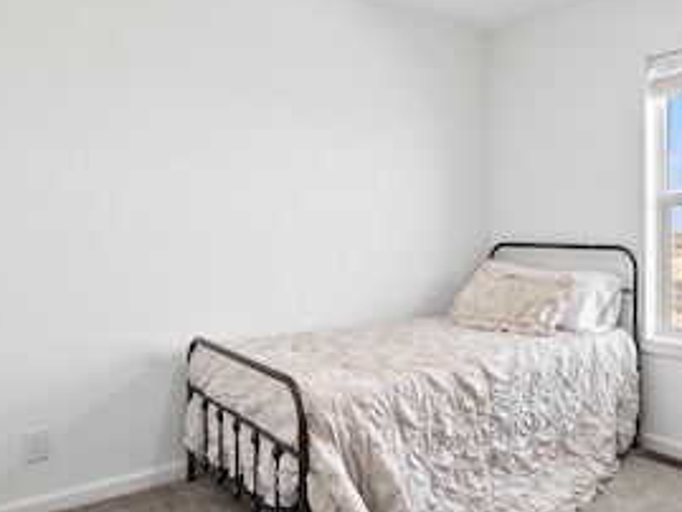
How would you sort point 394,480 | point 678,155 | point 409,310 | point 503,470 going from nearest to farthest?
point 394,480 < point 503,470 < point 678,155 < point 409,310

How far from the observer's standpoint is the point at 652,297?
3044 mm

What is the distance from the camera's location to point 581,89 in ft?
10.9

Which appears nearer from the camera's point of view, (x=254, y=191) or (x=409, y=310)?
(x=254, y=191)

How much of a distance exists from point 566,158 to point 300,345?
191cm

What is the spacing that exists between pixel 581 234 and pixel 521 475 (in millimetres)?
1521

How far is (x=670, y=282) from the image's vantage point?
9.91ft

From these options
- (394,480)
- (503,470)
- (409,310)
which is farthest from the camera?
(409,310)

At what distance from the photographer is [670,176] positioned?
3.00 m

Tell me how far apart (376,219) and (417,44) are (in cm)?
112

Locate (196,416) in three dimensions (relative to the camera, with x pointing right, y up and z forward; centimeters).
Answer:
(-59, -69, 273)

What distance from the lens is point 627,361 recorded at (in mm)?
2962

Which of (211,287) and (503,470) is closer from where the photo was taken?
(503,470)

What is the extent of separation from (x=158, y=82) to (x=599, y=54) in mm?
2313

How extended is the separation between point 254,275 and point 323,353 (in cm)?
64

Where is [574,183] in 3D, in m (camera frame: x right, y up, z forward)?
(1.39, 0.42, 3.41)

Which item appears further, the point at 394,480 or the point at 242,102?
the point at 242,102

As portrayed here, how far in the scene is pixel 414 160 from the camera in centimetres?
366

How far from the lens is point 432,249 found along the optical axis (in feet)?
12.3

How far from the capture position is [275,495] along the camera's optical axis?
208 centimetres

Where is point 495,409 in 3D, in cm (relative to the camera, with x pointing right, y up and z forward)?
(64, -62, 240)

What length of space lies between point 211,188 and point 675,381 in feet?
8.20

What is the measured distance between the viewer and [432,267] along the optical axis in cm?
376
